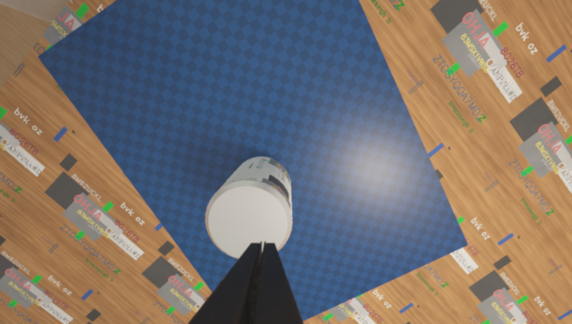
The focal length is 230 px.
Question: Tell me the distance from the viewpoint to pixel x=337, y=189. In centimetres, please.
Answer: 29.7 centimeters

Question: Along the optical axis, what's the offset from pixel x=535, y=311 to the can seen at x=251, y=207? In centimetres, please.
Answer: -14.9 centimeters

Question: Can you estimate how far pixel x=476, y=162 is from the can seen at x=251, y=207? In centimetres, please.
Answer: 29.1 centimeters

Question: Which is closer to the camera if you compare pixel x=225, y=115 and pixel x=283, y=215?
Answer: Pixel x=283, y=215

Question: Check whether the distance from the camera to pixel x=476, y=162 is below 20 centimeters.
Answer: Nope

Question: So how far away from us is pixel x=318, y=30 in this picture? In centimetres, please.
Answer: 25.7 centimeters

